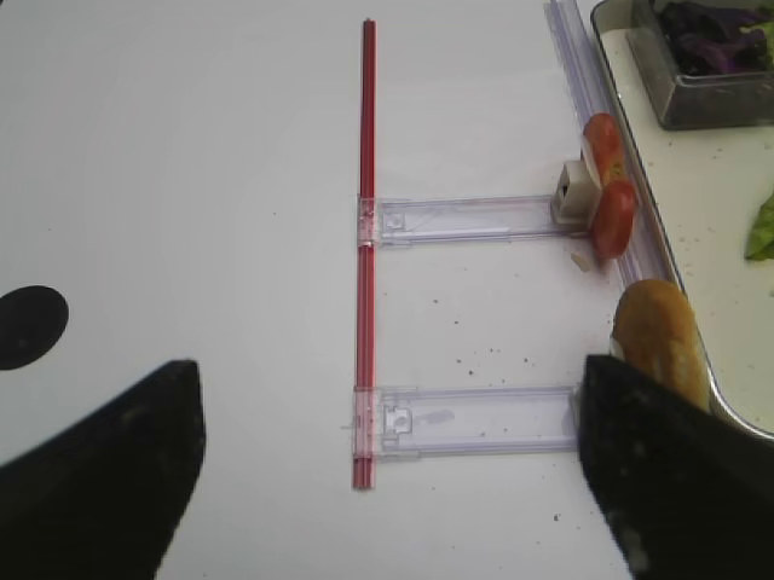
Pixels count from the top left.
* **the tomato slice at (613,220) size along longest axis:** 47 mm
